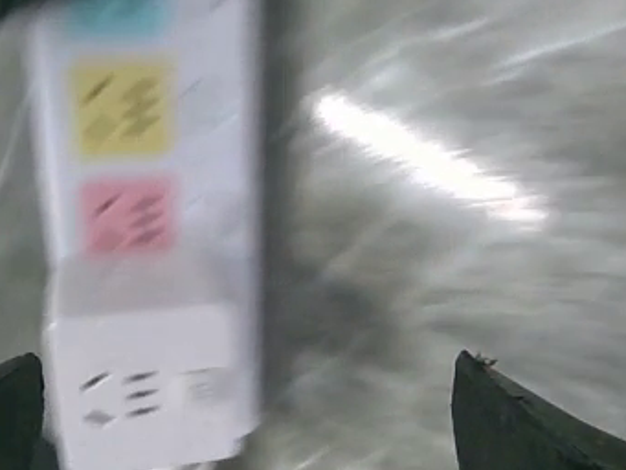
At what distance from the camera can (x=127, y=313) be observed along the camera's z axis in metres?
0.224

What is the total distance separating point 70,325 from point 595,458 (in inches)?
6.68

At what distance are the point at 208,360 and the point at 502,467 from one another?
0.136m

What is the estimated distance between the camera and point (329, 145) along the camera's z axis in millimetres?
282

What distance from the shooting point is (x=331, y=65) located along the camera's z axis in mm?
274

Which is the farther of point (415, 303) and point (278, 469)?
point (278, 469)

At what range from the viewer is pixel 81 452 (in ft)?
0.748

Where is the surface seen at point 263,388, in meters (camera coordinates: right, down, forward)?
(-0.023, 0.071, 0.331)

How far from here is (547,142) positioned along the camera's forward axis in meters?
0.238

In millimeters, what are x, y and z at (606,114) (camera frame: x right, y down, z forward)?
(89, -36, 227)

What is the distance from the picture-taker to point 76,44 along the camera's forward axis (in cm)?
25.1

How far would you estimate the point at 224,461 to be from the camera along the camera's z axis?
1.175ft

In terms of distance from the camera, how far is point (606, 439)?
0.324ft

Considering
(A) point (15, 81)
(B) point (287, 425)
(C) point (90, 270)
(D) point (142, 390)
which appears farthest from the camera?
(A) point (15, 81)

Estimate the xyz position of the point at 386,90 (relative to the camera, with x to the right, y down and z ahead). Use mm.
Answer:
(26, -51, 264)

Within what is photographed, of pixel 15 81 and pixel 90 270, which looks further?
pixel 15 81

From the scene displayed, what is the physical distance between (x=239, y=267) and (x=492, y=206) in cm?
10.1

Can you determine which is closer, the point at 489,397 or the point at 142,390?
the point at 489,397

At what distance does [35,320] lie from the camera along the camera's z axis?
42.0cm

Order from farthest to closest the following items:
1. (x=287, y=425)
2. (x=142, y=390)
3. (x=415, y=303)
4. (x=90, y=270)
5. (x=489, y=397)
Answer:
(x=287, y=425) → (x=415, y=303) → (x=90, y=270) → (x=142, y=390) → (x=489, y=397)

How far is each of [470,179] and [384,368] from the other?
3.37 inches

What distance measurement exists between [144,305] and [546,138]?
0.139 m

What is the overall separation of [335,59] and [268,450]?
0.183 meters
